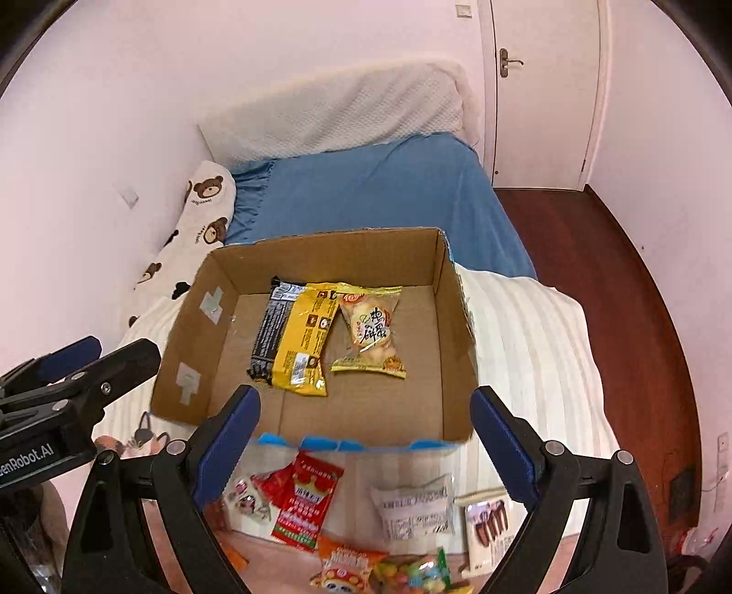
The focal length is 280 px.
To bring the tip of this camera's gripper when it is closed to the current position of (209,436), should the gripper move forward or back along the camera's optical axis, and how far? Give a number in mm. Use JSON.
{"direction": "back", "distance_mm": 56}

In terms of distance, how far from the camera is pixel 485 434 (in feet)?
0.303

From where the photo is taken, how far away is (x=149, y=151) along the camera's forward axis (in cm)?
89.8

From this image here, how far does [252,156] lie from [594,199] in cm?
231.8

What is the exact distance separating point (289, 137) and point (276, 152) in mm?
124

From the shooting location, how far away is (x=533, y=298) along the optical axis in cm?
38.3

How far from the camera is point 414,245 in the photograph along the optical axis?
33.1 cm

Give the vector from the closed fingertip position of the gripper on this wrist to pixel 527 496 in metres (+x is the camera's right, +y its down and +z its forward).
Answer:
(0.046, 0.019, -0.072)

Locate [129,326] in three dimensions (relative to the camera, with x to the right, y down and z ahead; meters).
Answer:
(-0.874, 0.075, 0.786)

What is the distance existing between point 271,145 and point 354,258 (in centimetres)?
138.4

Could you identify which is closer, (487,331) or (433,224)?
(487,331)

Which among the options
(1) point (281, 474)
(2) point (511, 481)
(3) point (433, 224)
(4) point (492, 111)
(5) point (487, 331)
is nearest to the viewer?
(2) point (511, 481)

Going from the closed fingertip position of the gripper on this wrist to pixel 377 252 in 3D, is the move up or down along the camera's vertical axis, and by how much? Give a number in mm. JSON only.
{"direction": "up", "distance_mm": 103}

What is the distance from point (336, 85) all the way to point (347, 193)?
63.6 centimetres

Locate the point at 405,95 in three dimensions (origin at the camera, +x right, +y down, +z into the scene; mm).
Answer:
(209, -1052, 1116)

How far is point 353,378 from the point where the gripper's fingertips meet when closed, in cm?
20.8

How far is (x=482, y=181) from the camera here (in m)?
0.987

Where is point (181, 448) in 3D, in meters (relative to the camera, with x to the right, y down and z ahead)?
(-0.055, 0.043, 0.065)

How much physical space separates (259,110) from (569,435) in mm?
1716

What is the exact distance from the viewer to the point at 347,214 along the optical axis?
1.025 meters

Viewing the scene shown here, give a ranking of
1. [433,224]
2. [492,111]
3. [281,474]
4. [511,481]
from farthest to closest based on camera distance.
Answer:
[492,111], [433,224], [281,474], [511,481]

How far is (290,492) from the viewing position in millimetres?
265

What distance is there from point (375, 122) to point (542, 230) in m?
1.119

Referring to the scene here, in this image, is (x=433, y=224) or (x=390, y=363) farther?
(x=433, y=224)

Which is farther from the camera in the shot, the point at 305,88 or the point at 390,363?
the point at 305,88

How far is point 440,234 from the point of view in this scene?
309 millimetres

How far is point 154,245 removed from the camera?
1.016m
